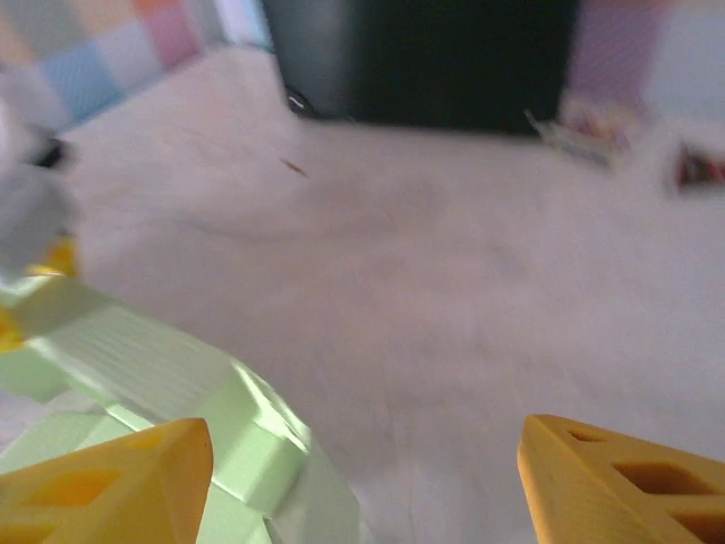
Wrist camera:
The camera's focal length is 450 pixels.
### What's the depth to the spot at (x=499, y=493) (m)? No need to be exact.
0.23 metres

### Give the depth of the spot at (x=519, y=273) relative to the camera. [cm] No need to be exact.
32 centimetres

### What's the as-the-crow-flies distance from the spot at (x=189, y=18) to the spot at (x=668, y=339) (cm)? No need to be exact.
85 centimetres

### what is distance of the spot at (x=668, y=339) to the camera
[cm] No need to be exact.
27 centimetres

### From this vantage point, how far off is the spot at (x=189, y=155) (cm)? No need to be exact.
52 centimetres

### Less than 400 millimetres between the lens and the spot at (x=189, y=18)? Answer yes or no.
no

